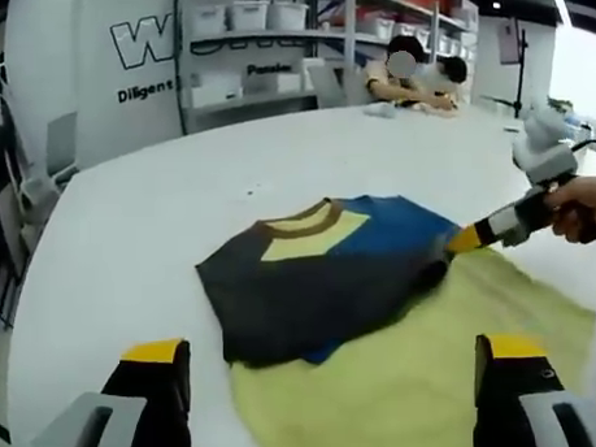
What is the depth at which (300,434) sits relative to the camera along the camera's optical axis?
0.18 m

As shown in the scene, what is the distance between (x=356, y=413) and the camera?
187mm

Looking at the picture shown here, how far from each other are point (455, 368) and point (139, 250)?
46.0 cm

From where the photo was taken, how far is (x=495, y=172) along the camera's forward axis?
1.632 feet

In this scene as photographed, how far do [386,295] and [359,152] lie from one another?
42.1 cm

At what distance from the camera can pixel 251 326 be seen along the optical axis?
0.26 meters

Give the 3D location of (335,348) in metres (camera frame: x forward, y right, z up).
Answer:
(0.235, 0.032, -0.116)

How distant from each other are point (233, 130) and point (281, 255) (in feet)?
2.18

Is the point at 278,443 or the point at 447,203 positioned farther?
the point at 447,203

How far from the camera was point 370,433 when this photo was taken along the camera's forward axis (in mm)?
170

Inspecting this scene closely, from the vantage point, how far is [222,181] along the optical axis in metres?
0.56

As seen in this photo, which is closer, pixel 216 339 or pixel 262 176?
pixel 216 339

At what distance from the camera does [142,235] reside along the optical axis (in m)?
0.43

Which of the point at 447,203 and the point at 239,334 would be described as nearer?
the point at 239,334

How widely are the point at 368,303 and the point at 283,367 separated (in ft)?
0.35

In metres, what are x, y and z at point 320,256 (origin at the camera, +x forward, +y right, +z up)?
(0.331, 0.026, -0.040)

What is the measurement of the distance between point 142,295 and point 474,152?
767 millimetres

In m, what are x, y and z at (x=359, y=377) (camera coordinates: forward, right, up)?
(0.212, 0.050, -0.137)

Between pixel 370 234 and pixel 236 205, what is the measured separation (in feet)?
0.78

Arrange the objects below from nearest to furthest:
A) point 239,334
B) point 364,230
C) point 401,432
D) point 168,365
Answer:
point 168,365, point 401,432, point 239,334, point 364,230

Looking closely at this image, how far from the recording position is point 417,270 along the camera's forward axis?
0.946 ft

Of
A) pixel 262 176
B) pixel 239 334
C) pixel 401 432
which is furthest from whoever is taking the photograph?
pixel 262 176

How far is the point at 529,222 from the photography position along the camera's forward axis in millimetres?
208
